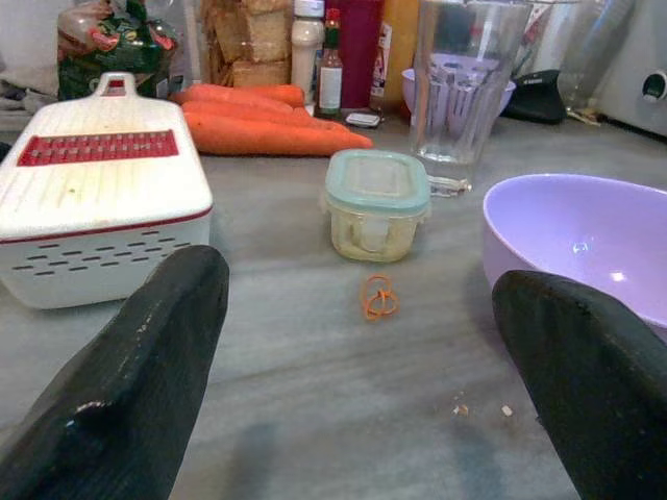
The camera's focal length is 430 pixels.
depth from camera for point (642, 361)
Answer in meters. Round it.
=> approx. 0.06m
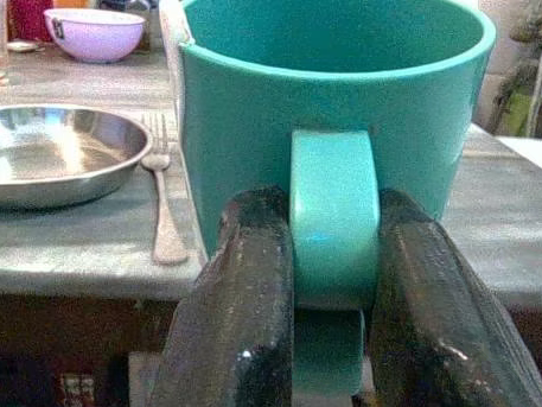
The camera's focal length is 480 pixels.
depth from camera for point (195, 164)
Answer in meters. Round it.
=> approx. 0.12m
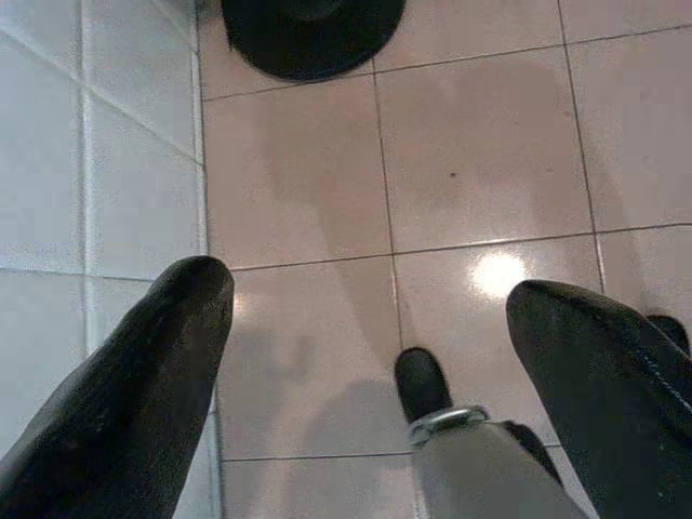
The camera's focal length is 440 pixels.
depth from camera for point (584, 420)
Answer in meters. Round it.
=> approx. 0.08m
